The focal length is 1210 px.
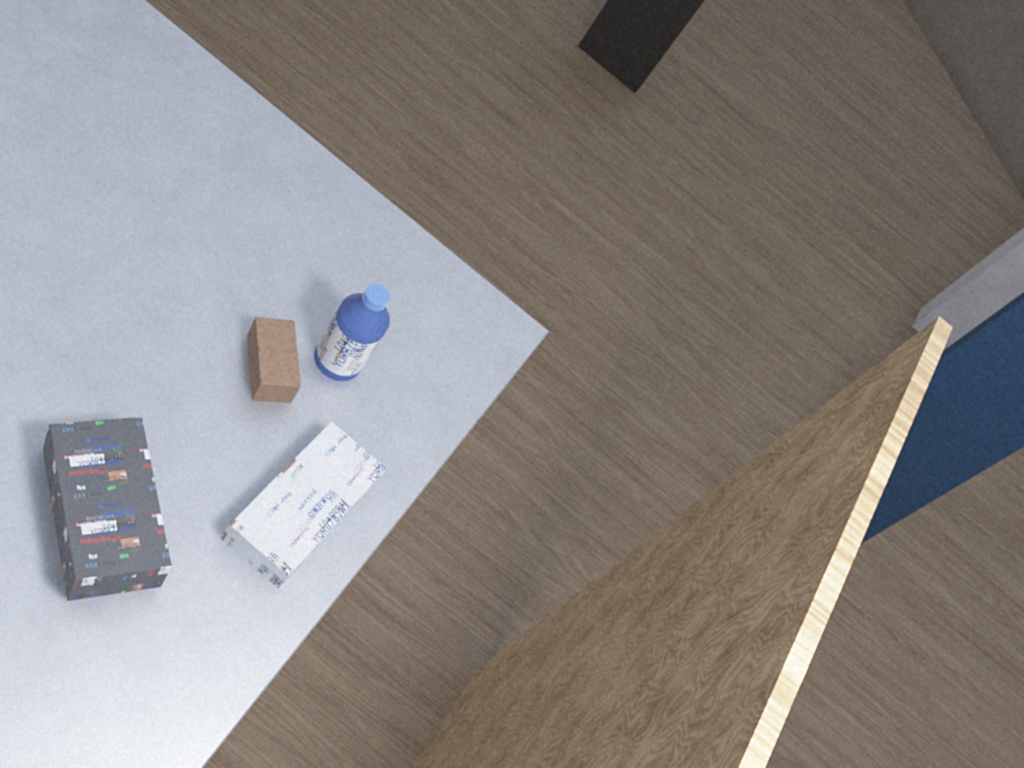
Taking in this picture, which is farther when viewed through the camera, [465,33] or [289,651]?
[465,33]

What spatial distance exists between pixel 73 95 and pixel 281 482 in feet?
1.98

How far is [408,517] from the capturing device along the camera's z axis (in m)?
2.54

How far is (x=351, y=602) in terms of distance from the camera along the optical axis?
2.39 metres

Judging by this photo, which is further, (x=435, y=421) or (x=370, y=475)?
(x=435, y=421)

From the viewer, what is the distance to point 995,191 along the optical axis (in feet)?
13.61

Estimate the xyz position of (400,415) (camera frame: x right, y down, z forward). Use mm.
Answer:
(-141, 40, 1529)

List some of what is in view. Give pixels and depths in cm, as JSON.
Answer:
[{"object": "bottle", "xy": [353, 333], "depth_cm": 142.9}]

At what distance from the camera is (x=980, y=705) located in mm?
2962

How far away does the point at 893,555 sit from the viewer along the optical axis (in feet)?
10.13

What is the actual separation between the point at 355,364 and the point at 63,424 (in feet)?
1.18

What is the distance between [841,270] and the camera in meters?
3.57

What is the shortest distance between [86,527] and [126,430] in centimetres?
12.0

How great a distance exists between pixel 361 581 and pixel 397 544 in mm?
119

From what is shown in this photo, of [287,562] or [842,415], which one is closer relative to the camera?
[287,562]

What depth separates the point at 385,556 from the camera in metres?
2.47

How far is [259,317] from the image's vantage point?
1.46 meters

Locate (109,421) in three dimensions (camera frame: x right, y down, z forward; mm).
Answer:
(-432, 40, 1293)
